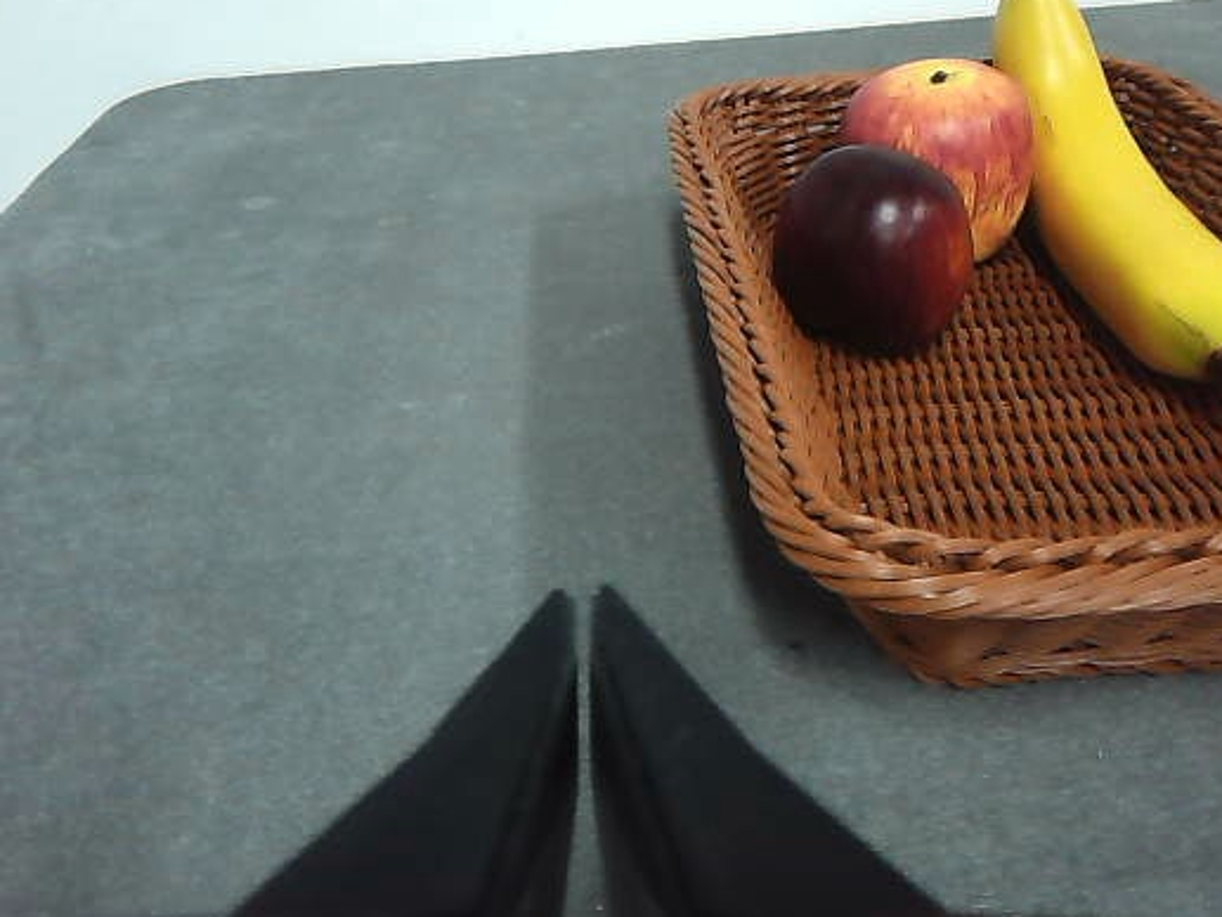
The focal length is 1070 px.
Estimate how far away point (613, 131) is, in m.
0.58
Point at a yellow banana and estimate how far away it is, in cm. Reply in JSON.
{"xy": [1159, 277], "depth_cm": 31.7}
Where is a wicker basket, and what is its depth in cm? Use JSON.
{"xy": [1027, 509], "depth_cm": 29.1}
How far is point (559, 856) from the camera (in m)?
0.10
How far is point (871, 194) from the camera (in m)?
0.33
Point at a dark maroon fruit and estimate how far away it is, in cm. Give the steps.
Location: (875, 225)
Edges: (779, 220), (970, 275)
Size in pixels = sqrt((970 - 779)^2 + (275 - 220)^2) = 199 px
Physical size: about 6.2 cm
Depth = focal length * physical size / size in pixels = 1070 * 6.2 / 199 = 33.3 cm
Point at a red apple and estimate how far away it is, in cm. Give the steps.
Location: (953, 112)
Edges: (882, 71), (1026, 197)
Size in pixels = sqrt((1026 - 882)^2 + (197 - 71)^2) = 191 px
Physical size: about 6.8 cm
Depth = focal length * physical size / size in pixels = 1070 * 6.8 / 191 = 38.1 cm
